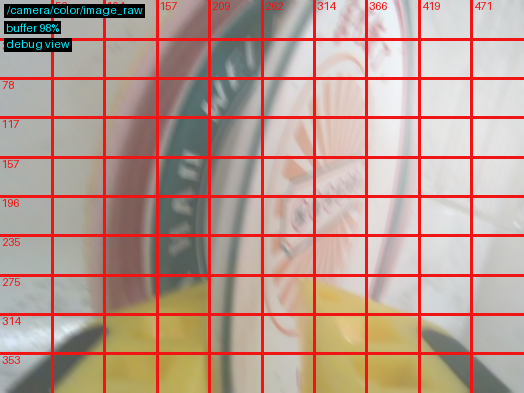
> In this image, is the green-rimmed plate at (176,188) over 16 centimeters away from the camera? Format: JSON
{"answer": false}
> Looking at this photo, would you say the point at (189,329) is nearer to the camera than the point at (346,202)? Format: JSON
{"answer": true}
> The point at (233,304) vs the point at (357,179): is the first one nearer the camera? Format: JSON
{"answer": true}
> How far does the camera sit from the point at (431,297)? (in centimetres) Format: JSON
{"answer_cm": 39.4}
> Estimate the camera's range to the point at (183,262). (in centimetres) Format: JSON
{"answer_cm": 10.6}
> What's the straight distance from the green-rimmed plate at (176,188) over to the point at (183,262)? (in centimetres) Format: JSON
{"answer_cm": 2.5}
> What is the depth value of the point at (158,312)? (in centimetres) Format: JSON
{"answer_cm": 7.1}
